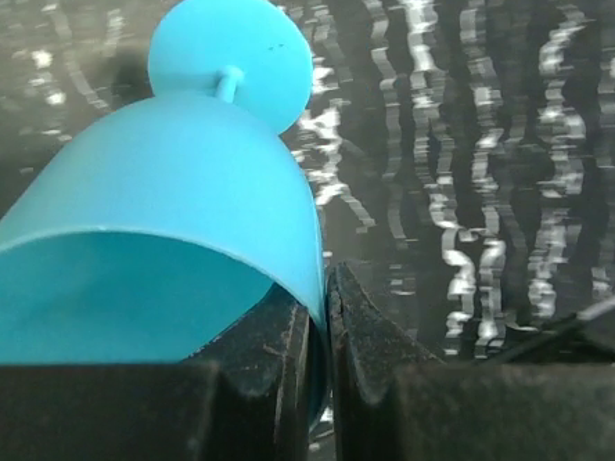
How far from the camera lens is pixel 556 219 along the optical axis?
1.705ft

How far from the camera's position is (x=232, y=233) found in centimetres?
10.2

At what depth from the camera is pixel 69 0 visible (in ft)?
0.978

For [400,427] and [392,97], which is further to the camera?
[392,97]

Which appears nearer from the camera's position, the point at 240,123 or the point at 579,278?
the point at 240,123

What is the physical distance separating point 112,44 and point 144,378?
319 millimetres

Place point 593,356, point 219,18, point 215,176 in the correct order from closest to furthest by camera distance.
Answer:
point 215,176 → point 219,18 → point 593,356

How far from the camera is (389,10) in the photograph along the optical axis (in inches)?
15.40

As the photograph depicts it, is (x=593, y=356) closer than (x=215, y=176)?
No

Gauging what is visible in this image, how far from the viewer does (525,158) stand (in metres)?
0.485

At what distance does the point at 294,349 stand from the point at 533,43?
468mm

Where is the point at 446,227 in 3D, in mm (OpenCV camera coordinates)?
(118, -3, 456)

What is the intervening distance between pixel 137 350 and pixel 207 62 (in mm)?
139

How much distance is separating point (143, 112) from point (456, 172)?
0.361 metres

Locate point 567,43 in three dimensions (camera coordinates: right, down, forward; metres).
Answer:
(0.241, -0.173, 0.484)

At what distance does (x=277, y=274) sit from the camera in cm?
10.3

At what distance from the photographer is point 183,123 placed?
12.6 centimetres

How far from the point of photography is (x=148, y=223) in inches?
3.76

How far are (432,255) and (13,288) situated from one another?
367 mm

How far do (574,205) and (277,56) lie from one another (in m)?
0.407

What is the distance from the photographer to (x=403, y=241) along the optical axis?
0.438 m

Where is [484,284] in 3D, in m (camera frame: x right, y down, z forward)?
(0.160, 0.049, 0.490)

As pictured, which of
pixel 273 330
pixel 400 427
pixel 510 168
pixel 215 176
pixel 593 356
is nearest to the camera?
pixel 400 427
